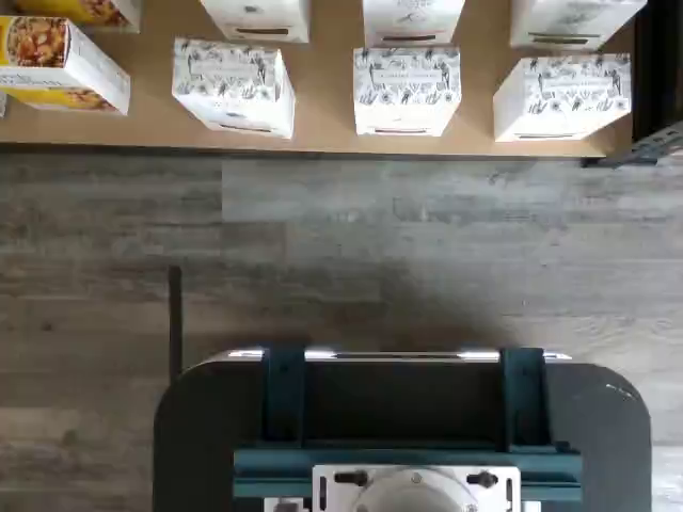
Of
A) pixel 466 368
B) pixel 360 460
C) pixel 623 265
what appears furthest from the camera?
pixel 623 265

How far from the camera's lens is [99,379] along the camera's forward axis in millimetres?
999

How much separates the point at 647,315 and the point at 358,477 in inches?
23.68

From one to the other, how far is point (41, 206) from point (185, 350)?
31.6 centimetres

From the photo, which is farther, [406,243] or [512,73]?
[406,243]

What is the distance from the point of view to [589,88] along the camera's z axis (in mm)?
727

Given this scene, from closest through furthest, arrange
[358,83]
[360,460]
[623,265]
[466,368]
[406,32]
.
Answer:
[360,460], [466,368], [358,83], [406,32], [623,265]

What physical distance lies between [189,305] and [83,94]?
33.8 cm

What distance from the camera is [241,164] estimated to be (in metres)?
0.999

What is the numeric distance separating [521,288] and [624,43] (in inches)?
14.90

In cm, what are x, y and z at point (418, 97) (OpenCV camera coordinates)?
(7.8, -19.4, 73.7)

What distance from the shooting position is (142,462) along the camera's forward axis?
3.264ft

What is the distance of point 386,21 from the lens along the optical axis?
2.775 ft

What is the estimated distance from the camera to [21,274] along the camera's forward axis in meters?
1.003

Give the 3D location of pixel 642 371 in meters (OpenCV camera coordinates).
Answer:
(0.439, 0.156, 0.972)

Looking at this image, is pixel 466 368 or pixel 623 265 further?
pixel 623 265

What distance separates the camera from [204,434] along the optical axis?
65.4 cm

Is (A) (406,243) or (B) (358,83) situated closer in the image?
(B) (358,83)

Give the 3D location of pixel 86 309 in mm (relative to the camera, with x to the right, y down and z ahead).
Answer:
(-408, 65, 1000)

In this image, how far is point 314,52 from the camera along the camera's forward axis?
932mm

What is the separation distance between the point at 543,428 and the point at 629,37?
61.0cm

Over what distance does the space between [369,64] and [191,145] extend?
32.0 centimetres

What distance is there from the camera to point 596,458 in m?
0.630
